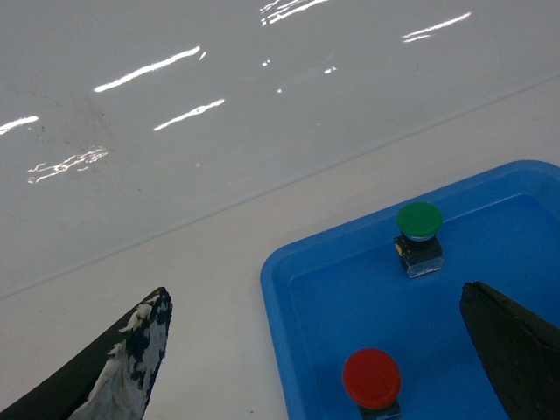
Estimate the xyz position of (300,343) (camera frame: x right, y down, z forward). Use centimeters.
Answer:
(1.5, 11.7, 32.9)

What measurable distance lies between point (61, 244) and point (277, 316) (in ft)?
1.210

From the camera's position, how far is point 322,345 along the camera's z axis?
327 mm

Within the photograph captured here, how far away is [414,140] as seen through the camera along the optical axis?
0.485 m

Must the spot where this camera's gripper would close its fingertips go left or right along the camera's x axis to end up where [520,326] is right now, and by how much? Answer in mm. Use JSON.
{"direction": "right", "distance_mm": 44}

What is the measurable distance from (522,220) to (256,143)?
326 mm

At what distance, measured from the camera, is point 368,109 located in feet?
1.590

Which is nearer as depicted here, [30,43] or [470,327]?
[470,327]

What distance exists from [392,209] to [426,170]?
0.106m

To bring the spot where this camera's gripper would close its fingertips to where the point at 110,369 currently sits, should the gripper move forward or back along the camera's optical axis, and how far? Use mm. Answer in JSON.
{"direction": "back", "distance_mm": 30}

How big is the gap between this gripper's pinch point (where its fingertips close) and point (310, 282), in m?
0.279

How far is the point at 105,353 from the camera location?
0.235ft

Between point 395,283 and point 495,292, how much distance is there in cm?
26.4

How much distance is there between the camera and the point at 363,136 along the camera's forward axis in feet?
1.631

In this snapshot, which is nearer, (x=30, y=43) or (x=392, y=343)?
(x=392, y=343)

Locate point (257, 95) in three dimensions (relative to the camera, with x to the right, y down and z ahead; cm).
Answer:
(-3.6, -16.1, 46.0)

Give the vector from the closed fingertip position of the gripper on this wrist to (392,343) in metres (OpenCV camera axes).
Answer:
(0.086, 0.088, 0.210)

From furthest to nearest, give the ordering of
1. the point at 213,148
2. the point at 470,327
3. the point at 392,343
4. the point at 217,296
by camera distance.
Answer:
1. the point at 213,148
2. the point at 217,296
3. the point at 392,343
4. the point at 470,327

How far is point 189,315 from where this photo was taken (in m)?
0.395

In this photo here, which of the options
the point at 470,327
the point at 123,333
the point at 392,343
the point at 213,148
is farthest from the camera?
the point at 213,148

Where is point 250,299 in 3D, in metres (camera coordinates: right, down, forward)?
(-0.037, 0.088, 0.384)

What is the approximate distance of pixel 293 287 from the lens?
376 mm

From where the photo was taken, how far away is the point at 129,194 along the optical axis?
49.0 centimetres

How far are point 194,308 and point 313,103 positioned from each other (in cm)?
30.1

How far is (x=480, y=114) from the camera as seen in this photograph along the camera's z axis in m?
0.483

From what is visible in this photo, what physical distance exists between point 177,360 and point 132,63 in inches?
13.83

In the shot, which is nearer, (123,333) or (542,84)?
(123,333)
